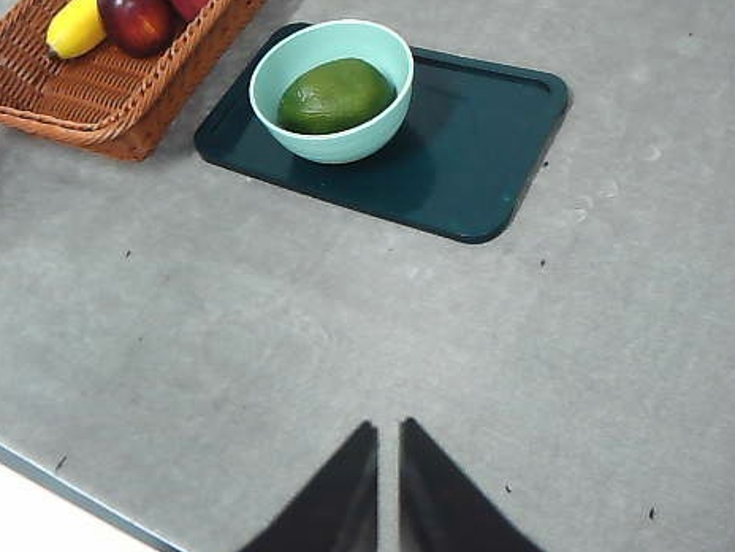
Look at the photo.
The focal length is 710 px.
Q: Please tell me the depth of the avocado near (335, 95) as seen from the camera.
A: The avocado near (335, 95) sits about 0.514 metres away.
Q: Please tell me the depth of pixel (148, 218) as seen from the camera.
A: Pixel (148, 218) sits about 0.553 metres away.
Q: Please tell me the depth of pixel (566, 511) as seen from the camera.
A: Pixel (566, 511) sits about 0.381 metres away.
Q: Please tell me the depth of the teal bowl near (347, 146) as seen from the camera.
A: The teal bowl near (347, 146) sits about 0.496 metres away.
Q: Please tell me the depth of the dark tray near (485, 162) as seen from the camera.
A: The dark tray near (485, 162) sits about 0.517 metres away.
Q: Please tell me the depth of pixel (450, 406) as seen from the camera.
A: Pixel (450, 406) sits about 0.425 metres away.
